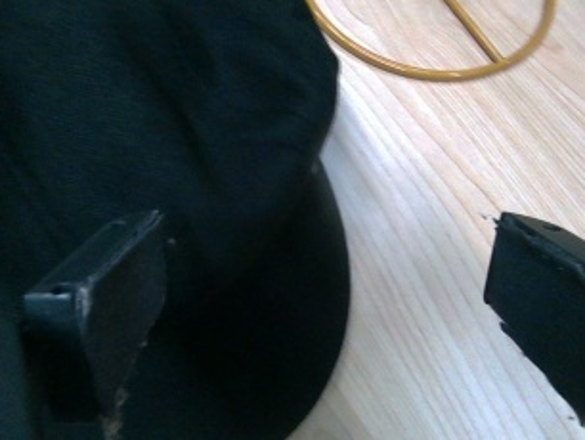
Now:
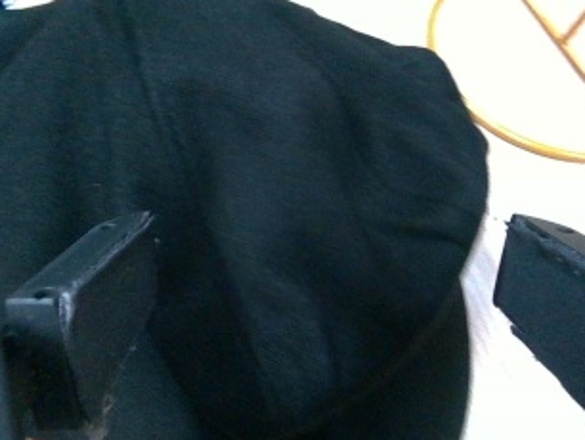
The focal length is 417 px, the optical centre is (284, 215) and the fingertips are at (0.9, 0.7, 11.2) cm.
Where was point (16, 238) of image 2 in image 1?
out of view
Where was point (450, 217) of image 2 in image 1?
[291, 126]
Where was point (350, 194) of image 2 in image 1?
[184, 114]
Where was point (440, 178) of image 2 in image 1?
[283, 91]
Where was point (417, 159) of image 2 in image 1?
[260, 76]
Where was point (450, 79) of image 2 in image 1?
out of view
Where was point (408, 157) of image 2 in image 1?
[251, 76]
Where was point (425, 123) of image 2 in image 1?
[269, 40]
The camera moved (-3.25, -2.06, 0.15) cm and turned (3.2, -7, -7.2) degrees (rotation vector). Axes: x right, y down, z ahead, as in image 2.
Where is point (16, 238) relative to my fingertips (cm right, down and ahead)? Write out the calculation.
Same point in image 1: out of view, so can't triangulate
Depth by eye ~ 12.2 cm
Right of the camera = (x - centre x) * depth / focal length = (16 - 284) * 12.2 / 417 = -7.8 cm
Down from the camera = (y - centre y) * depth / focal length = (238 - 215) * 12.2 / 417 = 0.7 cm
Offset = (right, down, depth) - fingertips = (-7.8, 0.7, 12.2) - (0.9, 0.7, 11.2) = (-8.7, 0.0, 1.0) cm
Between the fingers? no
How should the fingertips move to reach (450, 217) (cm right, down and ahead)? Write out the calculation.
Same point in image 1: (291, 126)
Lens distortion: small
Without the rotation = (291, 126) rotated by (-3.2, 7, 7.2) degrees = (352, 154)
Shift in x = 352 - 450 = -98 px
Pixels from centre = 352 - 284 = 68 px
Depth = (focal length * move right - pixels from centre * move ahead) / shift = (417 * (-3.25) - 68 * 0.15) / (-98) = (-1355.25 - 10.2) / (-98) = -1365.45 / (-98) = 13.9 cm
Right of the camera = (x - centre x) * depth / focal length = (450 - 284) * 13.9 / 417 = 5.5 cm
Down from the camera = (y - centre y) * depth / focal length = (217 - 215) * 13.9 / 417 = 0.1 cm
Offset = (right, down, depth) - fingertips = (5.5, 0.1, 13.9) - (0.9, 0.7, 11.2) = (4.6, -0.6, 2.7) cm
Between the fingers? no
